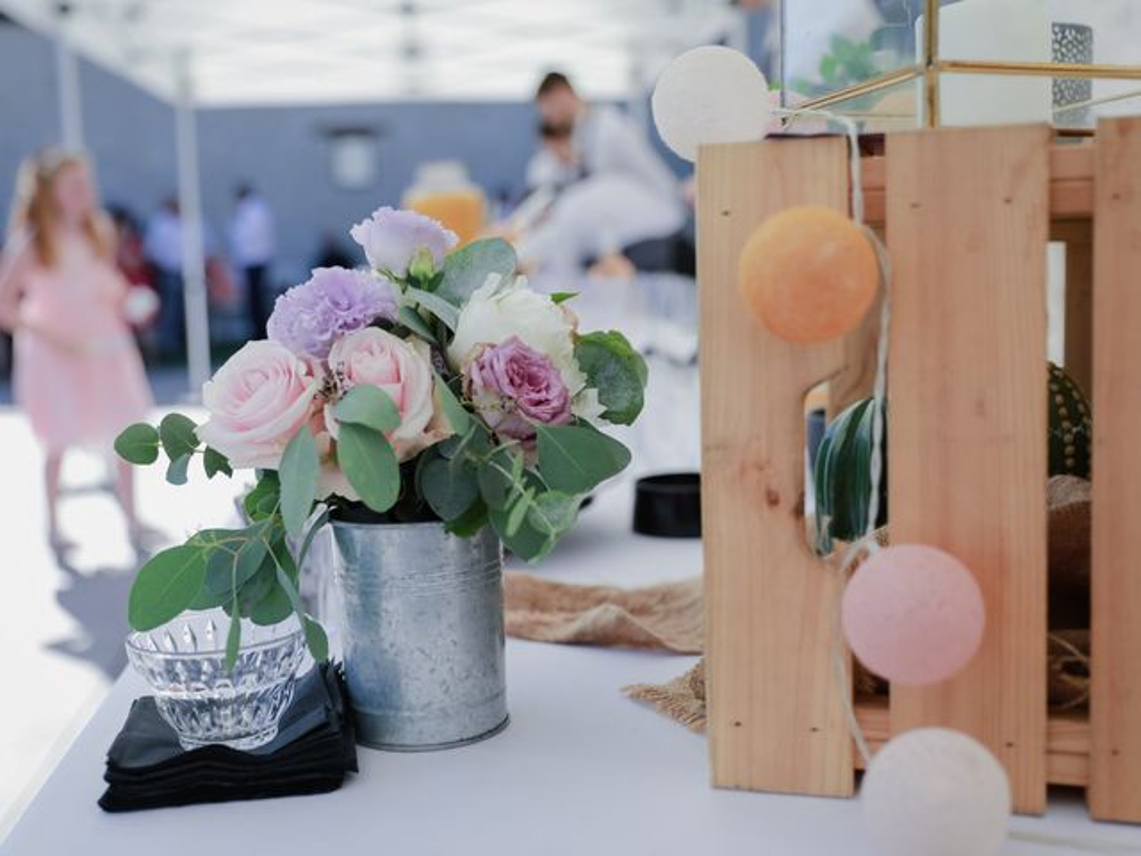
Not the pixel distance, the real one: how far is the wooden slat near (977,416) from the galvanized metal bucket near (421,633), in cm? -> Roughly 32.5 cm
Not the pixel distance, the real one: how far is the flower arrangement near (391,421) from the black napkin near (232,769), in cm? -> Roughly 20.2 cm
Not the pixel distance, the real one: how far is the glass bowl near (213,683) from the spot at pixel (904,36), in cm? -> Roughly 51.7 cm
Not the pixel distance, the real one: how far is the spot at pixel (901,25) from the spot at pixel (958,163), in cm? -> Roughly 17.5 cm
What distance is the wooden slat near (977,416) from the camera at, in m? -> Roughly 0.915 m
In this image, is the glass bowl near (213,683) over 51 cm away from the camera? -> Yes
